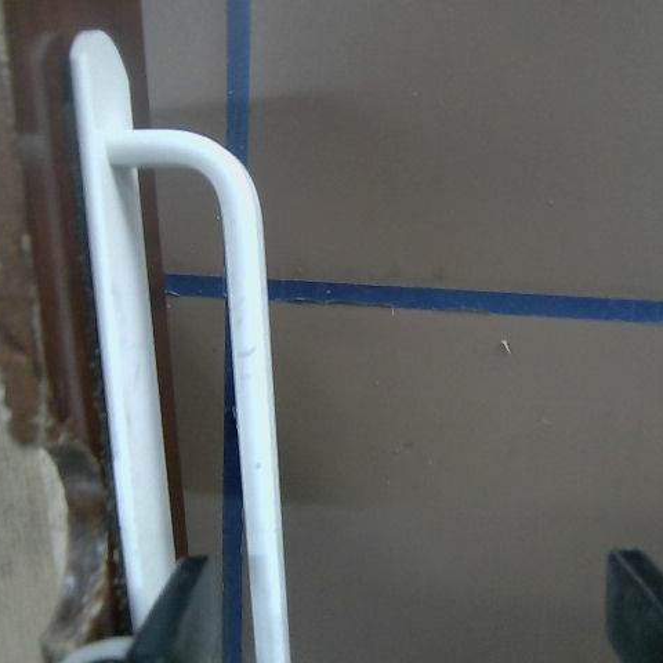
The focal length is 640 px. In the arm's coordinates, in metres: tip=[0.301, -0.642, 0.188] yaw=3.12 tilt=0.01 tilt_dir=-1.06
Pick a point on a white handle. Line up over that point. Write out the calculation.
White handle: at (115, 148)
Spot straight below the gripper: (387, 414)
Gap right in the picture ≈ -0.073 m
Gap up in the picture ≈ 0.107 m
Picture right, in the arm's axes = (cos(yaw), sin(yaw)) = (cos(3.12), sin(3.12)) = (-1.000, 0.022)
Picture up, in the arm's axes = (-sin(yaw), cos(yaw)) = (-0.022, -1.000)
Move = gap right × picture right + gap up × picture up = -0.073 × (-1.000, 0.022) + 0.107 × (-0.022, -1.000) = (0.071, -0.109) m
Goal = tip + move = (0.301, -0.642) + (0.071, -0.109) = (0.372, -0.751) m
Length of the move = √(0.071² + (-0.109)²) = 0.130 m
Lined up before the move (within 0.02 m)? 0.130 ≥ 0.02, so no
